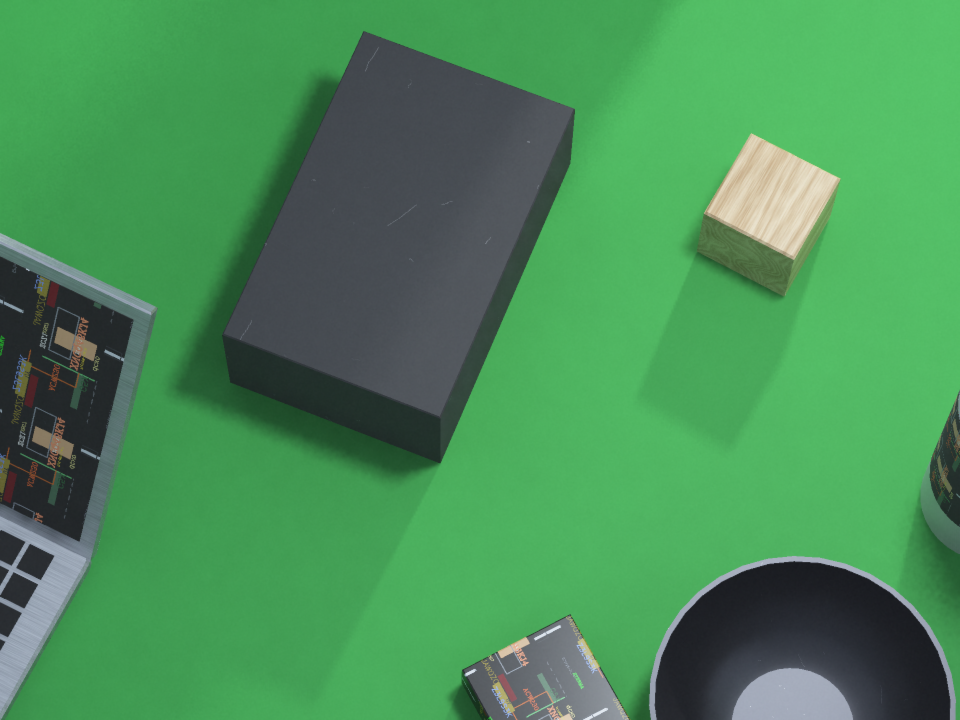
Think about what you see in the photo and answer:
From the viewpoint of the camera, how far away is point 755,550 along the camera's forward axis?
1.890 metres

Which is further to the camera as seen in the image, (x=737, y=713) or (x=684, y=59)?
(x=684, y=59)

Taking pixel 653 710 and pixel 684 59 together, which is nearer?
pixel 653 710

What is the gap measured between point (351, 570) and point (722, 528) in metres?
0.216

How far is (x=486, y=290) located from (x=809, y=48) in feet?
0.947

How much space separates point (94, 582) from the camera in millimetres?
1878

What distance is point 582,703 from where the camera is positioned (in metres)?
1.826

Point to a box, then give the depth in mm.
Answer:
[399,246], 1871 mm

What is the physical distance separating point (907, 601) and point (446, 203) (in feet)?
1.139

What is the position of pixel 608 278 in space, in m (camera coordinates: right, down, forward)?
(0.077, -0.049, 1.950)

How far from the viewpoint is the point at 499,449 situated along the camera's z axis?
191.0 cm

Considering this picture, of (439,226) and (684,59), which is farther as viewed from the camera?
(684,59)

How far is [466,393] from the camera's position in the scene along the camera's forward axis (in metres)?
1.903

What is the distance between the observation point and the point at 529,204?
1.881m

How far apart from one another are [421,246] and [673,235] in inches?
6.87

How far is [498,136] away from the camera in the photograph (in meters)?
1.897

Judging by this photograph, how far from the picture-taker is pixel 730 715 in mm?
1850

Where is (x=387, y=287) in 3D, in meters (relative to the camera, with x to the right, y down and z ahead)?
(-0.053, -0.041, 1.862)
